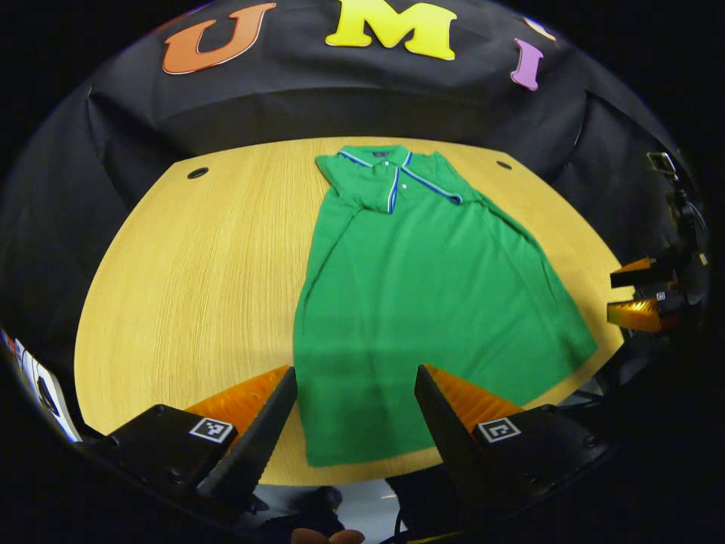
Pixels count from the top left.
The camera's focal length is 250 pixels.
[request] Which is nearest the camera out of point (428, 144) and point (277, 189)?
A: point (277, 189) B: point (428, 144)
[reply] A
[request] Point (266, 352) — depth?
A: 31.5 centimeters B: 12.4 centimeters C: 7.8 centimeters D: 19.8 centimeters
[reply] D
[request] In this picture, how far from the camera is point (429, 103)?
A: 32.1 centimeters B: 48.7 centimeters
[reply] B
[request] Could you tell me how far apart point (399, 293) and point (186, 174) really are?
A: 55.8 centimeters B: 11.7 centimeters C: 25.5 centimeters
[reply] A
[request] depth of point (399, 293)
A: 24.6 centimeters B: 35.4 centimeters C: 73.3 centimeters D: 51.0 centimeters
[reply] A
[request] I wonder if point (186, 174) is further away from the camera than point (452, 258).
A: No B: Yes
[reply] B
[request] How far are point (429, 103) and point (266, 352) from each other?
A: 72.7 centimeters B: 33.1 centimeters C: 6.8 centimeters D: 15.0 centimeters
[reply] A
